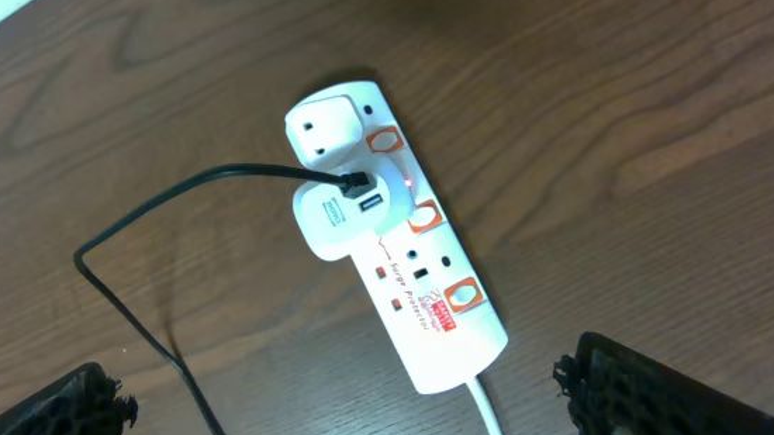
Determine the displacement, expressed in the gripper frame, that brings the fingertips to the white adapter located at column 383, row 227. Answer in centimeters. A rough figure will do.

right 3 centimeters, then down 4 centimeters, then forward 16 centimeters

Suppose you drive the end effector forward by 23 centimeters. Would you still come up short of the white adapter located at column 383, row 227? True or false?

false

